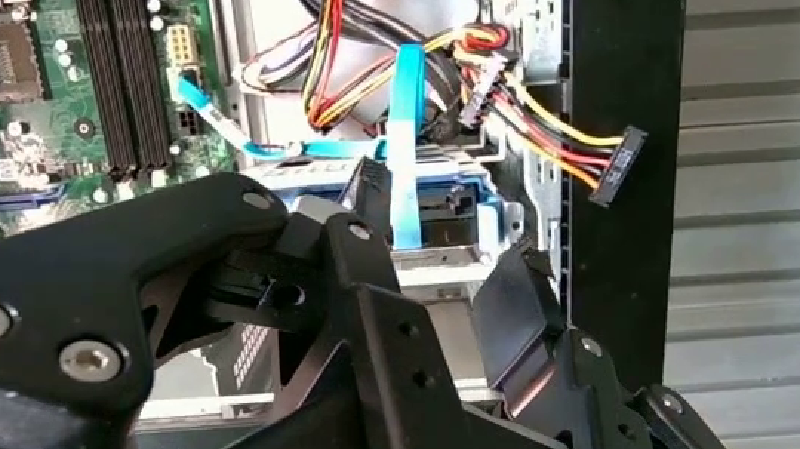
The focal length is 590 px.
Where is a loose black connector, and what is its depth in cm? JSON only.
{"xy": [618, 171], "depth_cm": 17.9}
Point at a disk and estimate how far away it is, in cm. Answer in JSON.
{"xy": [446, 215], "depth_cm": 21.9}
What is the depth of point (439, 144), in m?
0.322
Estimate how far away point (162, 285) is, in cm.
8.5
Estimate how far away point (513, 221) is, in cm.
21.5
